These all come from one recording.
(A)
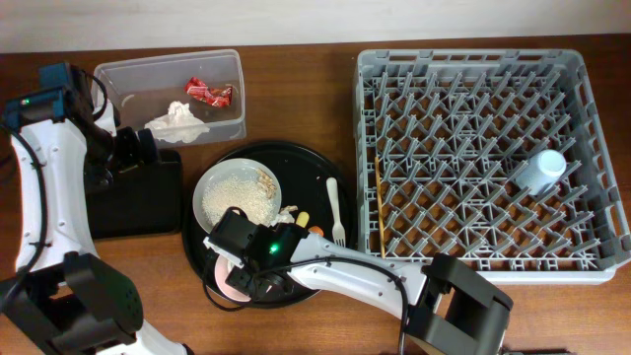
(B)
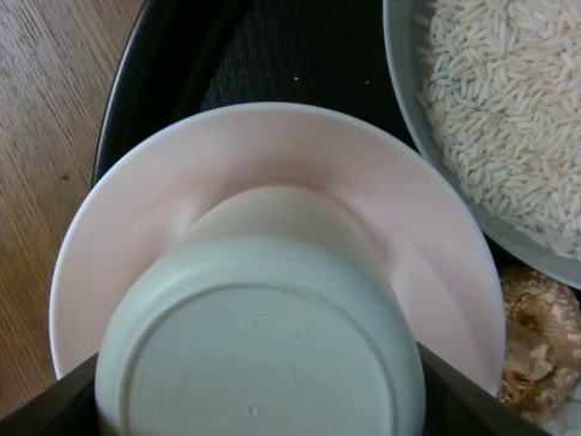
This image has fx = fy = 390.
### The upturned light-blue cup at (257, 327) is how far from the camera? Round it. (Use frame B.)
The upturned light-blue cup at (257, 327) sits about 6 centimetres away.

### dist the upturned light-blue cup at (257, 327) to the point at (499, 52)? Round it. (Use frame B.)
It's about 13 centimetres.

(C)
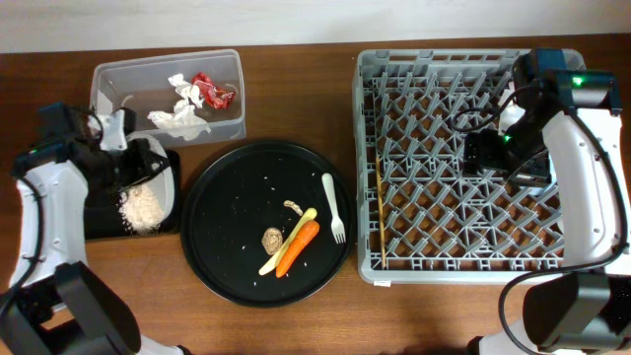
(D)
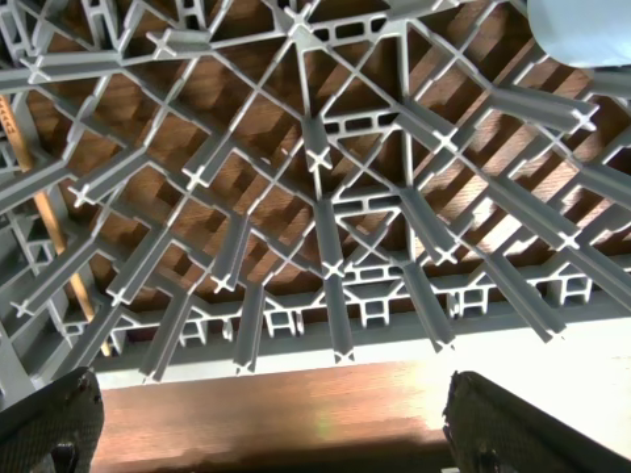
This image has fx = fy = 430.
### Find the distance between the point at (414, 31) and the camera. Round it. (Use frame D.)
Its depth is about 24 centimetres.

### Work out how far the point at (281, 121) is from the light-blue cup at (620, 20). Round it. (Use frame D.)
I get 16 centimetres.

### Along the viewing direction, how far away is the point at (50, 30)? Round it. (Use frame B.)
Maybe 15 centimetres.

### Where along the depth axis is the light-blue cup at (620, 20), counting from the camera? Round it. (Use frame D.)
Roughly 17 centimetres.

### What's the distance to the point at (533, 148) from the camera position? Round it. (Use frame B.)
Depth: 14 centimetres.

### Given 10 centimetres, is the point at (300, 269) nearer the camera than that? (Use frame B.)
yes

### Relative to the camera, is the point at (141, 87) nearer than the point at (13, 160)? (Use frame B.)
yes

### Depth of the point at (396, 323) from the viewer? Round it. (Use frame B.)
Approximately 7 centimetres.

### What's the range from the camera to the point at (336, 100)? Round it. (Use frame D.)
That's 25 centimetres.

